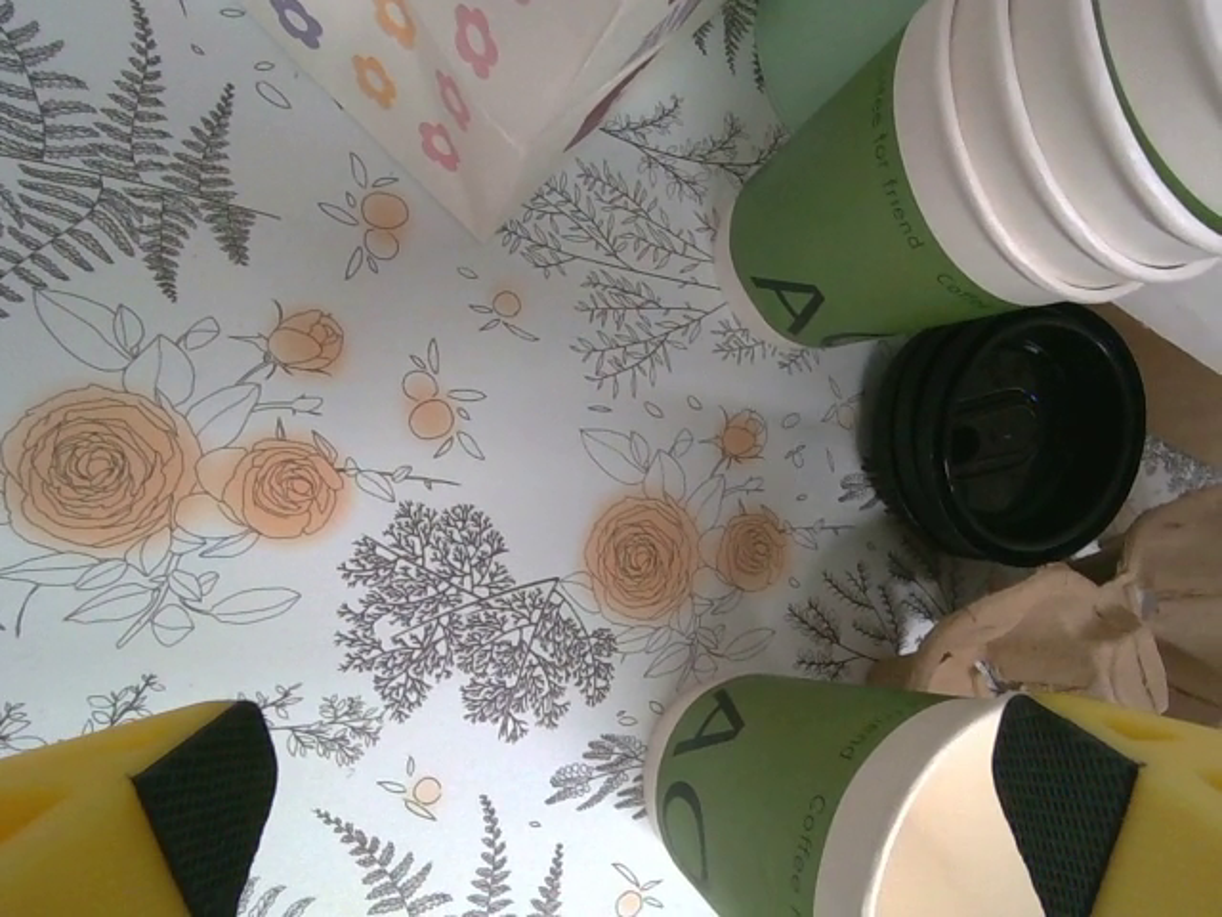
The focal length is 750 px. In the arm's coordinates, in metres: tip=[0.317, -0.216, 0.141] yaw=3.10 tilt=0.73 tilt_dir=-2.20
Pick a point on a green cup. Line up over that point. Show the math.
Green cup: pixel (804, 797)
Where the gripper would land: (427, 640)
Gap right in the image ~ 0.060 m
Gap up in the image ~ -0.028 m
Image right, in the arm's axes = (cos(yaw), sin(yaw)) = (cos(3.10), sin(3.10)) = (-0.999, 0.042)
Image up, in the arm's axes = (-sin(yaw), cos(yaw)) = (-0.042, -0.999)
Move = gap right * image right + gap up * image up = 0.060 * (-0.999, 0.042) + (-0.028) * (-0.042, -0.999) = (-0.059, 0.030) m
Goal = tip + move = (0.317, -0.216) + (-0.059, 0.030) = (0.258, -0.186) m
Length of the move = sqrt((-0.059)**2 + 0.030**2) = 0.066 m
Lined up before the move (within 0.02 m)? 0.066 >= 0.02, so no
